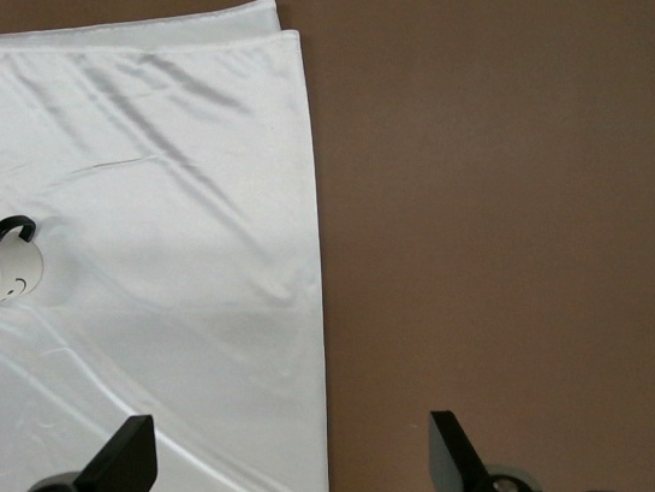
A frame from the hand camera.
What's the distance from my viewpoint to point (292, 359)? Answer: Point (292, 359) sits about 572 millimeters away.
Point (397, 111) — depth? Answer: It's roughly 550 millimeters from the lens.
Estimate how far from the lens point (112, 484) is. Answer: 118 millimeters.
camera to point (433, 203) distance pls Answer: Its depth is about 555 millimeters.
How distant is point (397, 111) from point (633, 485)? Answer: Roughly 551 millimeters.
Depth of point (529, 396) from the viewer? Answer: About 573 millimeters from the camera.
